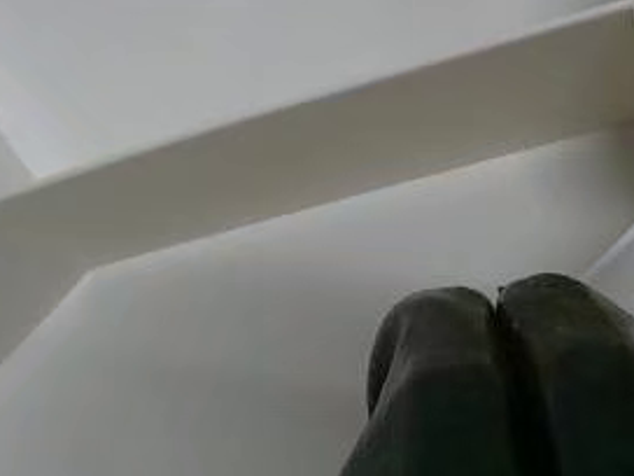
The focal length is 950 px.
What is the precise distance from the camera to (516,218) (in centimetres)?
12.6

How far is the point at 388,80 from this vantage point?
0.383 ft

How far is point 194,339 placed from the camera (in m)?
0.151

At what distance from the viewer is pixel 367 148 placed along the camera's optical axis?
13.6 cm

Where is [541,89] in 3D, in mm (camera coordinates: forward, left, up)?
(118, -29, 19)

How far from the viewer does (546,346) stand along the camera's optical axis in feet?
0.238

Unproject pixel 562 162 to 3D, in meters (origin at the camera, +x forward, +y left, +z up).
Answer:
(0.125, -0.034, 0.010)

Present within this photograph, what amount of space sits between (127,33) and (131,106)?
0.046ft

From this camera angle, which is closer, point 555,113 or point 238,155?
point 555,113

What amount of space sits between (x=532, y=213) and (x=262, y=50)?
0.052m

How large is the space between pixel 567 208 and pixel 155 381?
0.234 feet

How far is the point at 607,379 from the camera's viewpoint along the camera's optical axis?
0.067 m

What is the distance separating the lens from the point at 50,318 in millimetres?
163

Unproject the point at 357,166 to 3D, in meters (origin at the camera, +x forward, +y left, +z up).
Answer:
(0.148, -0.007, 0.011)

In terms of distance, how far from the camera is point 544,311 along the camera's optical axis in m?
0.080

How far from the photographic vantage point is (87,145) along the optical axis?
15.7cm

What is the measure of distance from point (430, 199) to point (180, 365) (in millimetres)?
47
